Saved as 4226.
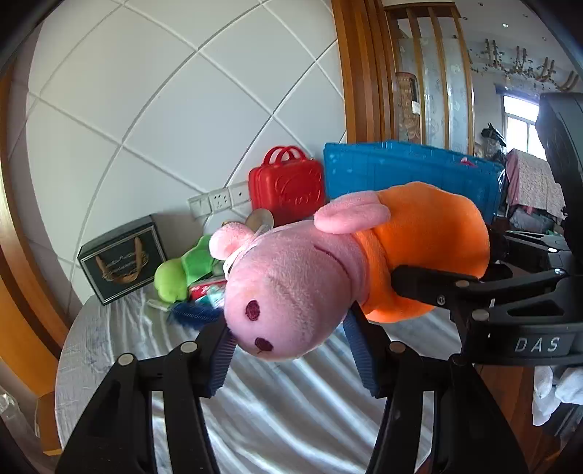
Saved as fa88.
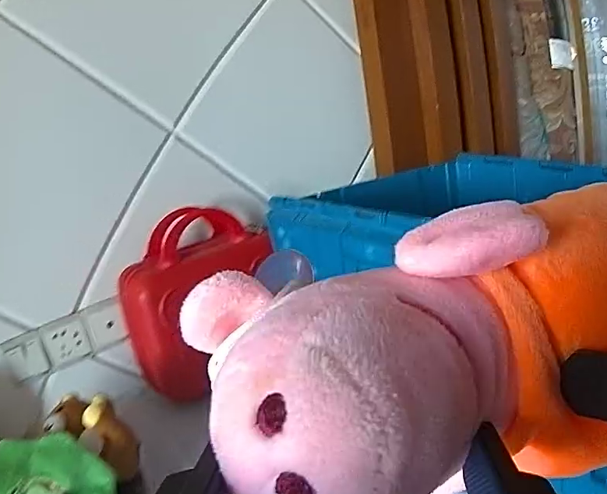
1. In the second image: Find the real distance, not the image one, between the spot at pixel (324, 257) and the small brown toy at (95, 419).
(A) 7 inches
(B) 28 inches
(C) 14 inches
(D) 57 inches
C
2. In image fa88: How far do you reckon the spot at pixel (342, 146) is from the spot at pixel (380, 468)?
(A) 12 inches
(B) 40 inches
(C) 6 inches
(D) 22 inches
B
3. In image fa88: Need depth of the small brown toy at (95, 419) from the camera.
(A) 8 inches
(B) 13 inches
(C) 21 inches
C
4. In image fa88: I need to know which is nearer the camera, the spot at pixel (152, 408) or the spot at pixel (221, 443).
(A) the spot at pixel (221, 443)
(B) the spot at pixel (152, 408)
A
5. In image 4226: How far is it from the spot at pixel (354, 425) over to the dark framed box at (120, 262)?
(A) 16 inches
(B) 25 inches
B
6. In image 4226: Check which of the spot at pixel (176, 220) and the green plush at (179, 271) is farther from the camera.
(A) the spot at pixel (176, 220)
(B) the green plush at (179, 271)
A
